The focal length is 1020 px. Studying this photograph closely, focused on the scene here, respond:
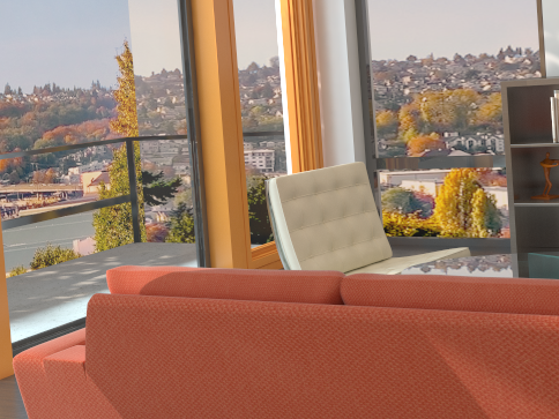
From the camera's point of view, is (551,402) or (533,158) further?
(533,158)

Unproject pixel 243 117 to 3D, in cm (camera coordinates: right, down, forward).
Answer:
(-24, -61, 673)

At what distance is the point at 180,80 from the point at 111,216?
103cm

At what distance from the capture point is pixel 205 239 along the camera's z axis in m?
6.47

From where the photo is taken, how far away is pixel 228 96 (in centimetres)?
639

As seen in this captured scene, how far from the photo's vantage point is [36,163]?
5268 millimetres

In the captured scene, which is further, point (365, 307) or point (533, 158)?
point (533, 158)

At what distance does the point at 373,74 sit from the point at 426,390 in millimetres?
5512

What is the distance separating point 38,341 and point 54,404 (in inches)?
106

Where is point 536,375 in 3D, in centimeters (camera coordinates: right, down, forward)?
(49, 31, 195)

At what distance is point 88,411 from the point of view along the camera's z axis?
2608 mm

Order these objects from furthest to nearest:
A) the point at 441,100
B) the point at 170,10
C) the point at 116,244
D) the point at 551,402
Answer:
the point at 441,100 > the point at 170,10 > the point at 116,244 > the point at 551,402

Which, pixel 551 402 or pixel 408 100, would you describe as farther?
pixel 408 100

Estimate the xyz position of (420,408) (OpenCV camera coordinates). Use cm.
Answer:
(29, 40, 211)

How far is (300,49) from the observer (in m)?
7.26

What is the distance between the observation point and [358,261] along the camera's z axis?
4913 mm

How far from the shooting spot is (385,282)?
7.15 ft

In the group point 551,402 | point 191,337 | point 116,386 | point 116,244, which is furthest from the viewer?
point 116,244

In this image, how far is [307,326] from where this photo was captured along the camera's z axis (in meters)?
2.18

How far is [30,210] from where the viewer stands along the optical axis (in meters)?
5.24

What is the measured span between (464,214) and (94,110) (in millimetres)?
2873

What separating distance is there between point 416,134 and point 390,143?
22 cm

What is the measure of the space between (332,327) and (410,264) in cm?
252
